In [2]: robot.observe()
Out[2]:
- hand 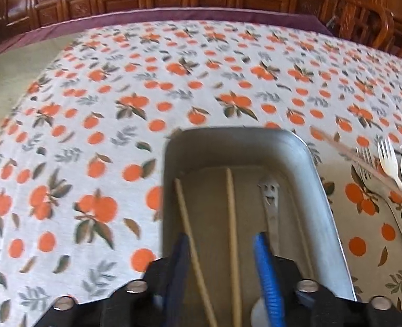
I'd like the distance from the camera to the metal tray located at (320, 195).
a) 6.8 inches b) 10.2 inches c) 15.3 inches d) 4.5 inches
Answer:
a
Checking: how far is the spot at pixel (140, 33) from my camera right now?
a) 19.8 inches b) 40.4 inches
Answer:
a
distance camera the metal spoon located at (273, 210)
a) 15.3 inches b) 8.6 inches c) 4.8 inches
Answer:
b
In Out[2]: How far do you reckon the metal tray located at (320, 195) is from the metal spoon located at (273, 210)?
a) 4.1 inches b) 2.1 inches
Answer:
b
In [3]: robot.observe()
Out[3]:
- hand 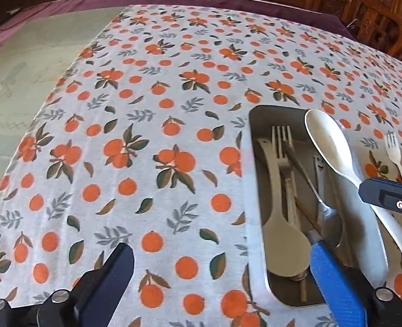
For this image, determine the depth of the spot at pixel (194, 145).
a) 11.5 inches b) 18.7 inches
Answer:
a
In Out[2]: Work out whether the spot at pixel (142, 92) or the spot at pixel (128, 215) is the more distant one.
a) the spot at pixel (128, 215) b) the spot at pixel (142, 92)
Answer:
b
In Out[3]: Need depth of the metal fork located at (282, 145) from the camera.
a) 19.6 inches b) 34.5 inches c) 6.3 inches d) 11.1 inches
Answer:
d
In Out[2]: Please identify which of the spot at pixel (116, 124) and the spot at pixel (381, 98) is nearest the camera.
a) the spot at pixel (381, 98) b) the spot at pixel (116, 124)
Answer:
b
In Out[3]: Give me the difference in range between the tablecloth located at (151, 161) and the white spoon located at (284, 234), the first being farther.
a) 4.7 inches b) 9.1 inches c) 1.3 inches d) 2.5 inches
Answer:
d
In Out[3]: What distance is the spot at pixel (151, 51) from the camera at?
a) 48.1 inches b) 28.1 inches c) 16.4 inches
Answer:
c
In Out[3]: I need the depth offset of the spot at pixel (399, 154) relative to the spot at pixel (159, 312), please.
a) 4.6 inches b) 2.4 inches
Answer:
a
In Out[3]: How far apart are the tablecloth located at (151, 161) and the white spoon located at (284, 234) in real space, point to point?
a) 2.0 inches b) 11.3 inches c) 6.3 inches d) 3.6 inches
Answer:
c
